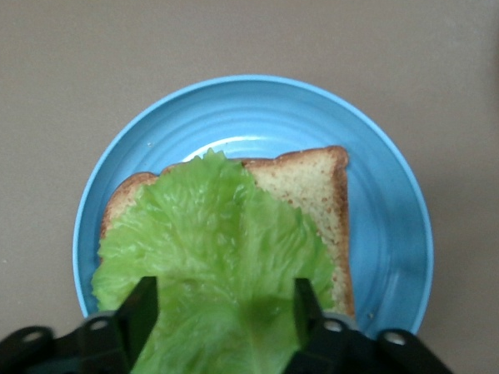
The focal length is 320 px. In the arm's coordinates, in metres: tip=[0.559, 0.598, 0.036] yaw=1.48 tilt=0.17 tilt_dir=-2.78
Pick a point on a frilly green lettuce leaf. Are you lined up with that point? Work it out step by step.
Frilly green lettuce leaf: pixel (214, 241)
Spot straight below the gripper: (229, 290)
Error right in the image ≈ -0.006 m
Error up in the image ≈ 0.026 m
Image right, in the arm's axes = (cos(yaw), sin(yaw)) = (cos(1.48), sin(1.48)) = (0.091, 0.996)
Image up, in the arm's axes = (-sin(yaw), cos(yaw)) = (-0.996, 0.091)
Move = error right × image right + error up × image up = -0.006 × (0.091, 0.996) + 0.026 × (-0.996, 0.091) = (-0.026, -0.004) m
New position = tip + move = (0.559, 0.598) + (-0.026, -0.004) = (0.533, 0.594) m
Length of the move = √((-0.026)² + (-0.004)²) = 0.026 m
Lined up (within 0.02 m)? 0.026 ≥ 0.02, so no
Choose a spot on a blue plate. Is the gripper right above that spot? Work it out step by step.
Blue plate: pixel (256, 107)
Spot straight below the gripper: (229, 290)
Error right in the image ≈ 0.015 m
Error up in the image ≈ 0.101 m
Image right, in the arm's axes = (cos(yaw), sin(yaw)) = (cos(1.48), sin(1.48)) = (0.091, 0.996)
Image up, in the arm's axes = (-sin(yaw), cos(yaw)) = (-0.996, 0.091)
Move = error right × image right + error up × image up = 0.015 × (0.091, 0.996) + 0.101 × (-0.996, 0.091) = (-0.099, 0.024) m
New position = tip + move = (0.559, 0.598) + (-0.099, 0.024) = (0.460, 0.622) m
Length of the move = √((-0.099)² + 0.024²) = 0.102 m
Lined up (within 0.02 m)? 0.102 ≥ 0.02, so no
